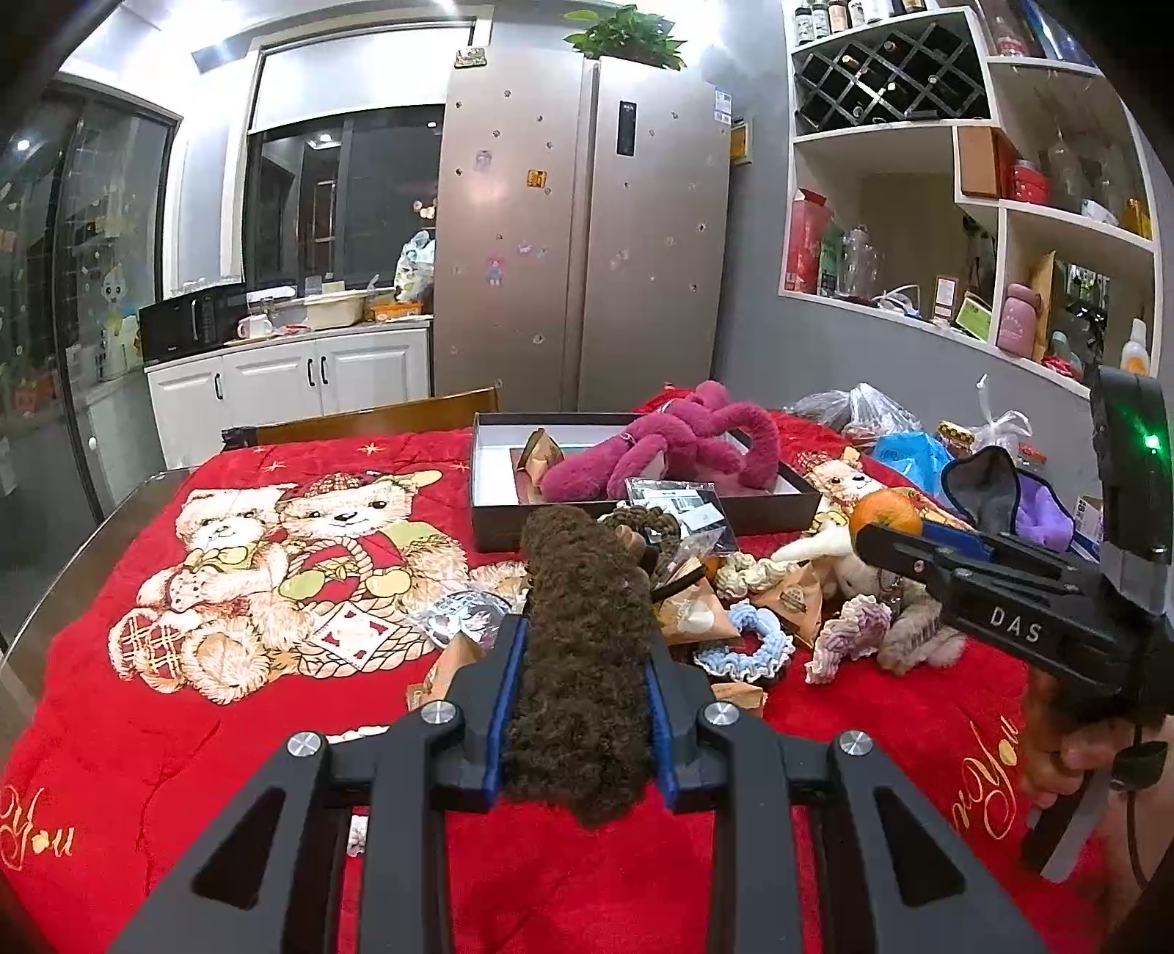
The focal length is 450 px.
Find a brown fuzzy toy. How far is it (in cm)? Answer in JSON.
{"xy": [577, 737], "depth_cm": 7.6}
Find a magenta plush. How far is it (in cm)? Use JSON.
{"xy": [687, 428], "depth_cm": 41.7}
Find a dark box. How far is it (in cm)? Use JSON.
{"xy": [495, 508], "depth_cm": 31.9}
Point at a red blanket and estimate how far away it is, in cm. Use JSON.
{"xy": [548, 875], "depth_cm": 13.6}
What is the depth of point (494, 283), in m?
1.15
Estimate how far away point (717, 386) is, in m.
0.52
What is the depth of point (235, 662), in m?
0.20
